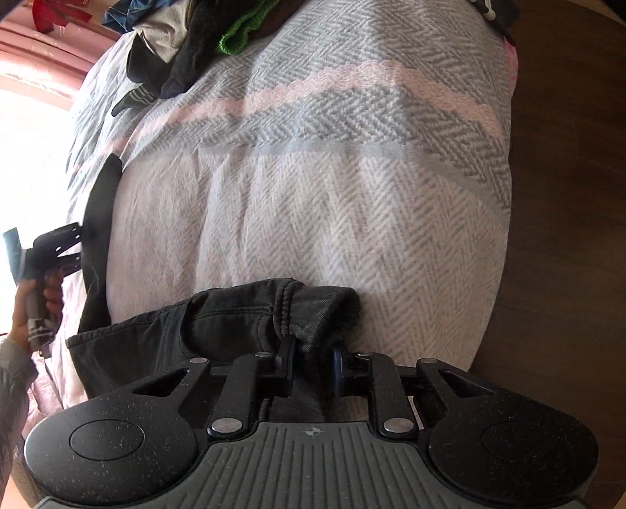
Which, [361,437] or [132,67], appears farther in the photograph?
[132,67]

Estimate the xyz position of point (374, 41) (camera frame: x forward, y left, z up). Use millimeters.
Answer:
(167, -44, 172)

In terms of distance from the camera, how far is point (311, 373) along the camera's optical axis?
13.5cm

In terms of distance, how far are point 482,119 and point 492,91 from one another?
3.3 centimetres

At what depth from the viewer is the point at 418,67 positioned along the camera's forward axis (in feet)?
0.528

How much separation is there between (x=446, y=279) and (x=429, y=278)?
1.1 cm

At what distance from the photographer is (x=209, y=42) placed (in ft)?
0.858

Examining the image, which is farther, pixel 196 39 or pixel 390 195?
pixel 196 39

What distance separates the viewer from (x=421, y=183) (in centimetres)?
16.2

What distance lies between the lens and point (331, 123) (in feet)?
0.630

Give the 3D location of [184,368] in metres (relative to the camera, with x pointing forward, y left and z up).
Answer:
(0.085, 0.043, -0.031)

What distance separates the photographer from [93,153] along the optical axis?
517mm

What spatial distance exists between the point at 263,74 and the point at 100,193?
11.92 inches

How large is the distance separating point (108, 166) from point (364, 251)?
0.425 metres

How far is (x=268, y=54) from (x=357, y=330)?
0.284 m

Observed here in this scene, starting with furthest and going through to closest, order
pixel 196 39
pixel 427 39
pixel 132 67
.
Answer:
pixel 132 67, pixel 196 39, pixel 427 39

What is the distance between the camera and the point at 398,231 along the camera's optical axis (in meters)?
0.166

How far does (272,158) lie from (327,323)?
0.503ft

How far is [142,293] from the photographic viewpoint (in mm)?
300

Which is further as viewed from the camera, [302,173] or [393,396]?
[302,173]

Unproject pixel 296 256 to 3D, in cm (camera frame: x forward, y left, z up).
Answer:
(20.2, 1.3, 1.0)

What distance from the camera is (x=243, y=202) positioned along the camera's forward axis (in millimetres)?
237

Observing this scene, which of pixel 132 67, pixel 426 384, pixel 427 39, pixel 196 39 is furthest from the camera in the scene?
pixel 132 67
